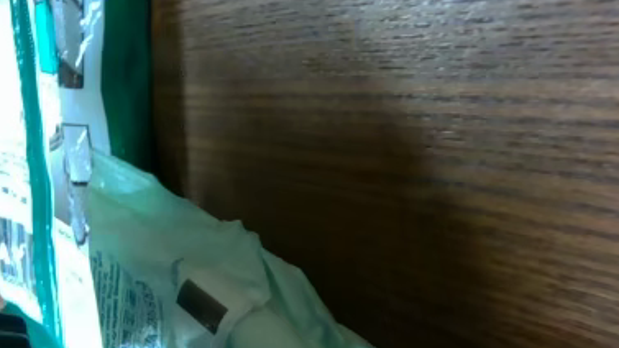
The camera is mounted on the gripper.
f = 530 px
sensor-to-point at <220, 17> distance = 12 cm
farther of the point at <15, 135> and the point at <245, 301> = The point at <15, 135>
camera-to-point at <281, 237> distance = 11 cm
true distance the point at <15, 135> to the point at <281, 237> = 12 cm
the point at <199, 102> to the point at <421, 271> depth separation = 4 cm
